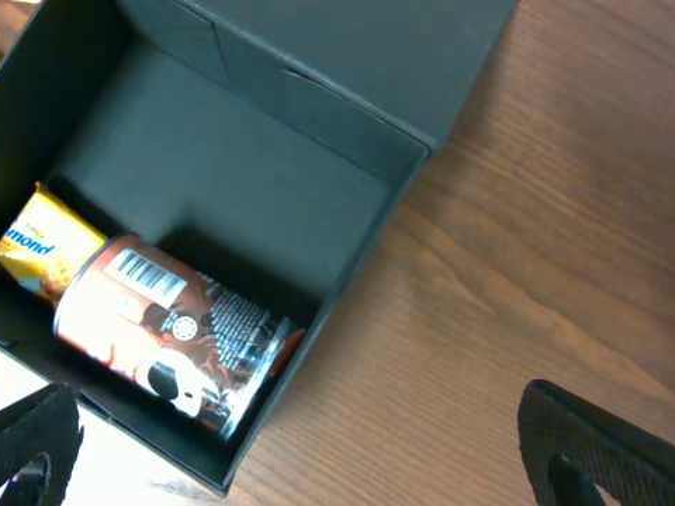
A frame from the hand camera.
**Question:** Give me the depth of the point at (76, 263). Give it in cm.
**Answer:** approximately 24.1 centimeters

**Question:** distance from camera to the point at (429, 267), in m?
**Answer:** approximately 0.288 meters

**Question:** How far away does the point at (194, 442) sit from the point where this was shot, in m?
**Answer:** approximately 0.213 meters

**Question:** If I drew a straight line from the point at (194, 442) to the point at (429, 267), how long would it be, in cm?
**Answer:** approximately 16.7 centimeters

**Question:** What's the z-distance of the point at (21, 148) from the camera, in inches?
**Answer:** approximately 9.4 inches

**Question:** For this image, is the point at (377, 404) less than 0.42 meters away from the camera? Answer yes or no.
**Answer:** yes

